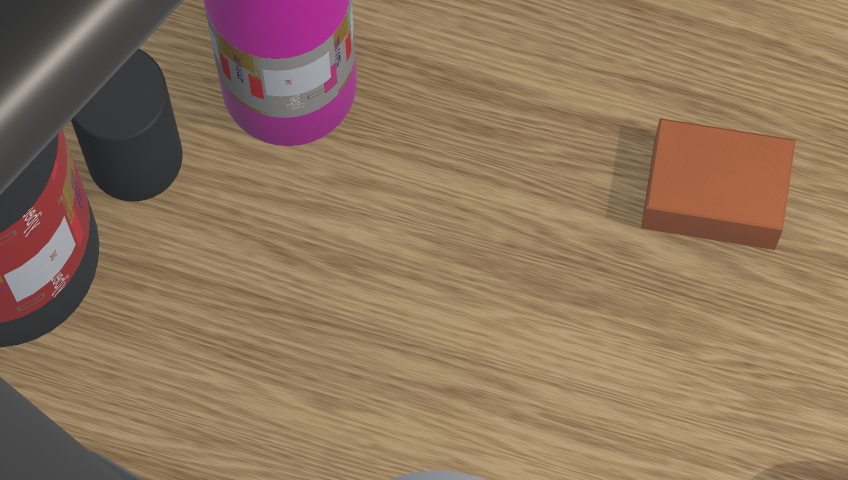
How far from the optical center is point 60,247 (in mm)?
1252

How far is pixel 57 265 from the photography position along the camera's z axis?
126.3cm

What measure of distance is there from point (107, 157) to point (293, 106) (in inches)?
3.20

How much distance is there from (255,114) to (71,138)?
90 mm

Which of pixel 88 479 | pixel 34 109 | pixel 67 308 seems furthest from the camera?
pixel 67 308

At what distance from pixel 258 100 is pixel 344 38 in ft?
0.17

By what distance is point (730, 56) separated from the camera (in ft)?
4.47

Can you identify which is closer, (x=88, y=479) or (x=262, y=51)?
(x=88, y=479)

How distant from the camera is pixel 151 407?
4.330 ft

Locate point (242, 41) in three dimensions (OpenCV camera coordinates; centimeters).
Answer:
(-7.2, -7.9, 123.0)

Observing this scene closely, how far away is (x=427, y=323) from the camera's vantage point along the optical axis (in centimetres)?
133.0

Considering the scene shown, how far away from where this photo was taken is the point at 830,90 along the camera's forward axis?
1.36m

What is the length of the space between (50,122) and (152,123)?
61.7cm

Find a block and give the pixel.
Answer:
(718, 184)

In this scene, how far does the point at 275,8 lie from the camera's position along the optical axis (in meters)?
1.20

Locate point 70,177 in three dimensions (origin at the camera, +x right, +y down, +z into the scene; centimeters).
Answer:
(-14.1, -2.5, 123.1)

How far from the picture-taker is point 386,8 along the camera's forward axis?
53.92 inches

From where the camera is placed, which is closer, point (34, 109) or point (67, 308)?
point (34, 109)
